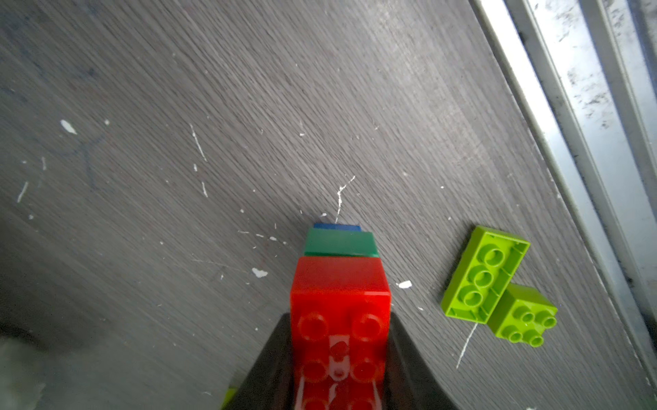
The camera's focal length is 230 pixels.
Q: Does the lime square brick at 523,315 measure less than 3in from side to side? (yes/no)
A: Yes
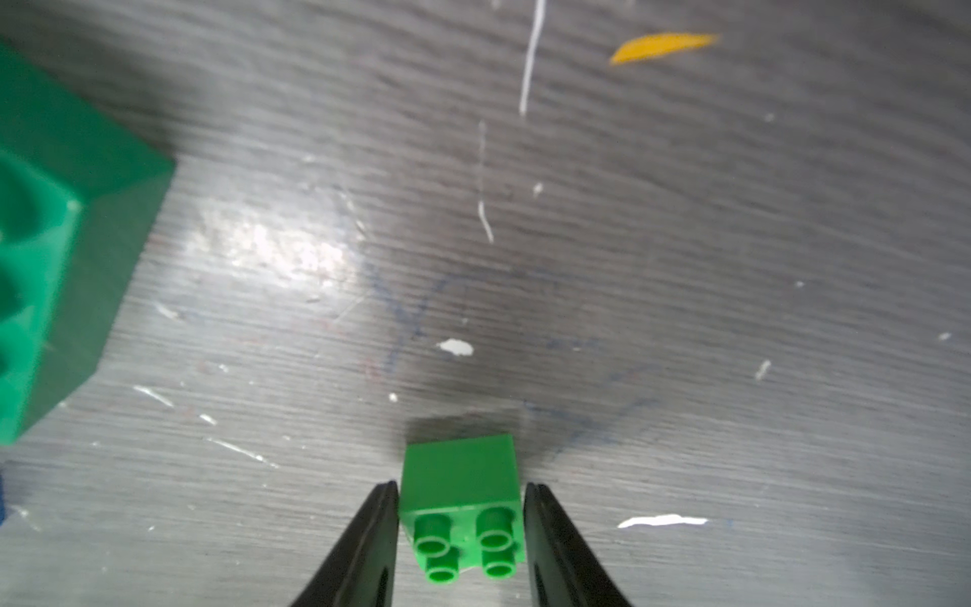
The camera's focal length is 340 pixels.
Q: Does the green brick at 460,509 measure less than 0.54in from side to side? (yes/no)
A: No
